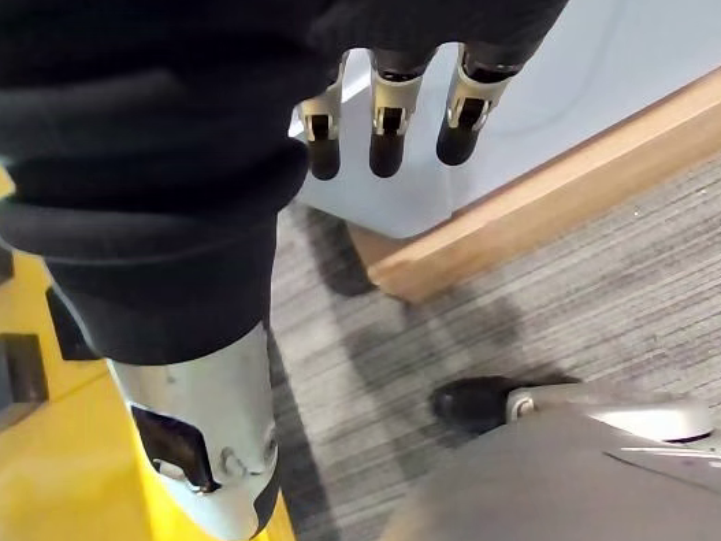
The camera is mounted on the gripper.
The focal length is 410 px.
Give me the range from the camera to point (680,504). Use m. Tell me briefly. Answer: Maybe 0.160 m.
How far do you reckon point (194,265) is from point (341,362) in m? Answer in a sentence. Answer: I get 0.615 m.
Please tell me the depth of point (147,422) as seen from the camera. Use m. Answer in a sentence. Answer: Point (147,422) sits about 0.063 m away.
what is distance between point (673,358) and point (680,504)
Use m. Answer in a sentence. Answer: It comes to 0.433 m.
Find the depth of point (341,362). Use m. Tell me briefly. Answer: Roughly 0.651 m.
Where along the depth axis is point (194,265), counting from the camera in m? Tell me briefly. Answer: 0.053 m or so.
